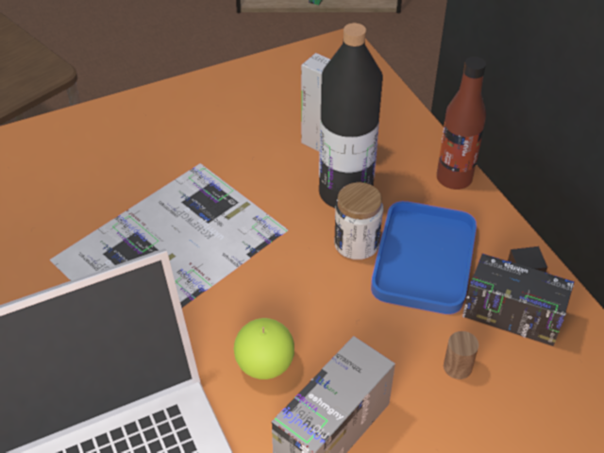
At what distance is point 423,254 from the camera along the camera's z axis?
132.5 centimetres

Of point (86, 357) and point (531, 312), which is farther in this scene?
point (531, 312)

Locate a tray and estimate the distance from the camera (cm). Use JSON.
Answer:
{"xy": [424, 258], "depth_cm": 132.0}

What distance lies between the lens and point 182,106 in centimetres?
155.9

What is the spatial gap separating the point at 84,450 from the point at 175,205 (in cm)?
44.0

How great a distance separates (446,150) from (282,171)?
27.1 cm

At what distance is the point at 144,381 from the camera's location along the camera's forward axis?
112.6cm

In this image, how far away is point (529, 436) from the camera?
1124mm

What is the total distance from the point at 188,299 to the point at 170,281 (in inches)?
7.76

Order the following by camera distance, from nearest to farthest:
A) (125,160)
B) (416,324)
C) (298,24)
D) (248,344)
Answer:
(248,344), (416,324), (125,160), (298,24)

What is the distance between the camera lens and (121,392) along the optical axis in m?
1.117

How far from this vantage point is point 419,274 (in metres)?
1.299

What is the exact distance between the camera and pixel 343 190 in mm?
1274

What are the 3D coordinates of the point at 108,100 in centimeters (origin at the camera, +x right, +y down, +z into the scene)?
(-34.7, -22.5, 156.9)

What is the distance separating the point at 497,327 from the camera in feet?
4.053

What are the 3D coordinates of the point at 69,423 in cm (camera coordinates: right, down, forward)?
(-29.3, 24.8, 110.5)

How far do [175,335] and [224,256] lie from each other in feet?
0.771

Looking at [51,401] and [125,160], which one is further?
[125,160]
